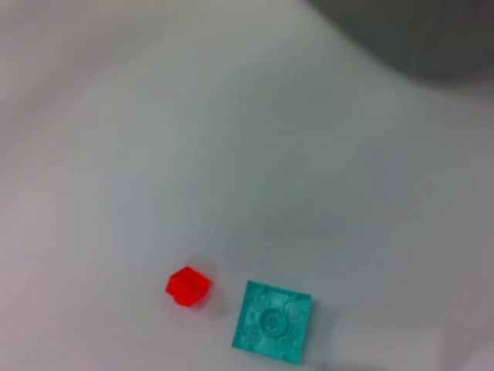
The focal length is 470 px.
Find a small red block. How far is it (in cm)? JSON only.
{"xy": [187, 285], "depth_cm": 22.9}
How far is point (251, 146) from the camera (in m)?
0.265
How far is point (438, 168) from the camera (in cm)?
24.6
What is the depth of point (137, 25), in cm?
30.9
